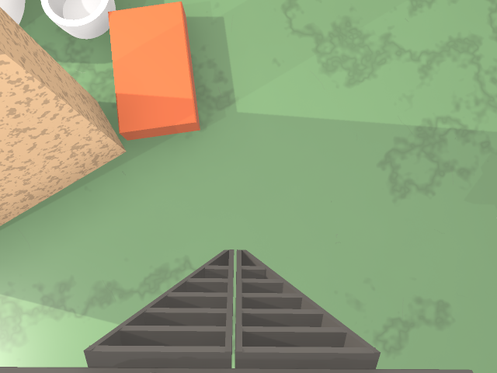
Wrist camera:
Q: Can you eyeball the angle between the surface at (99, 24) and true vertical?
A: 7°
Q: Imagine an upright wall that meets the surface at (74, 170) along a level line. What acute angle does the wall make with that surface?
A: 0°
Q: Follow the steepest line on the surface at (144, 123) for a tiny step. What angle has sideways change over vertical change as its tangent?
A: 88°
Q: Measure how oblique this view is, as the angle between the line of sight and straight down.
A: 10°
